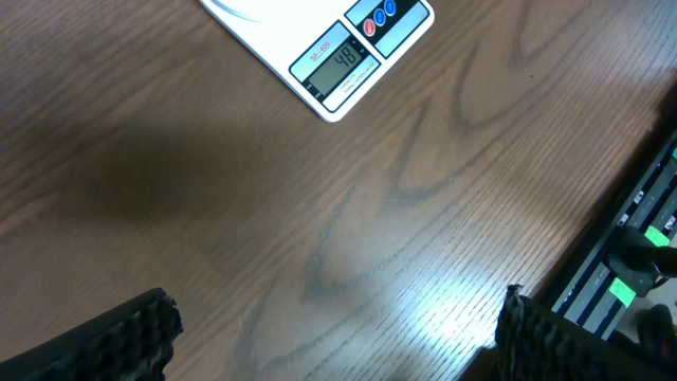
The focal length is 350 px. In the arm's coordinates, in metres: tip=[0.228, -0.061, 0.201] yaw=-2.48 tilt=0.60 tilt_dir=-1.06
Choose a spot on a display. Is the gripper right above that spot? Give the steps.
Display: at (344, 59)
Where the gripper would land: (315, 261)
Gap right in the picture ≈ 0.023 m
Gap up in the picture ≈ 0.179 m
Picture right, in the arm's axes = (cos(yaw), sin(yaw)) = (cos(-2.48), sin(-2.48)) = (-0.789, -0.614)
Picture up, in the arm's axes = (-sin(yaw), cos(yaw)) = (0.614, -0.789)
Move = gap right × picture right + gap up × picture up = 0.023 × (-0.789, -0.614) + 0.179 × (0.614, -0.789) = (0.092, -0.155) m
Target = tip + move = (0.228, -0.061) + (0.092, -0.155) = (0.320, -0.216) m
Distance to move = √(0.092² + (-0.155)²) = 0.180 m
Lined up (within 0.02 m)? 0.180 ≥ 0.02, so no
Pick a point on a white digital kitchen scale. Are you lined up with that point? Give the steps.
White digital kitchen scale: at (330, 42)
Where the gripper would land: (315, 261)
Gap right in the picture ≈ 0.010 m
Gap up in the picture ≈ 0.192 m
Picture right, in the arm's axes = (cos(yaw), sin(yaw)) = (cos(-2.48), sin(-2.48)) = (-0.789, -0.614)
Picture up, in the arm's axes = (-sin(yaw), cos(yaw)) = (0.614, -0.789)
Move = gap right × picture right + gap up × picture up = 0.010 × (-0.789, -0.614) + 0.192 × (0.614, -0.789) = (0.110, -0.158) m
Target = tip + move = (0.228, -0.061) + (0.110, -0.158) = (0.338, -0.219) m
Distance to move = √(0.110² + (-0.158)²) = 0.193 m
Lined up (within 0.02 m)? 0.193 ≥ 0.02, so no
